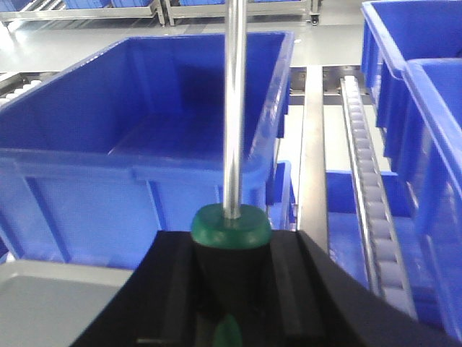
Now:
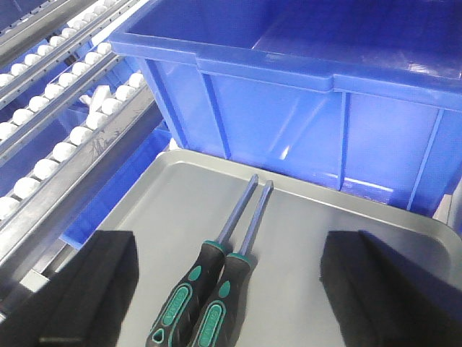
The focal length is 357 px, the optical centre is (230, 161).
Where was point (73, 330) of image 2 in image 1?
on the gripper
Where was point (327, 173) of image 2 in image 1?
hidden
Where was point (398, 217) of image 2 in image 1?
hidden
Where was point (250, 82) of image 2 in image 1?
[72, 182]
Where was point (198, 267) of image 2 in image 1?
out of view
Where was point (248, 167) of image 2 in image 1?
[88, 268]
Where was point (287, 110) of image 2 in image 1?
[111, 204]
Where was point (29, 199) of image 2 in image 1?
out of view
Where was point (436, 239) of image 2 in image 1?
hidden
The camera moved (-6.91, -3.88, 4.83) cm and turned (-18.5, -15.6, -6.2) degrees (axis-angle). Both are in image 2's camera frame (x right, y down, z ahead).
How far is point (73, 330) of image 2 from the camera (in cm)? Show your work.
Match in image 1: it moves with the camera, so can't triangulate
Depth by eye ~ 7.0 cm
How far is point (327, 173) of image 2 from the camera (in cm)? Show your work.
Match in image 1: hidden, so can't triangulate
Depth by eye ~ 37.3 cm
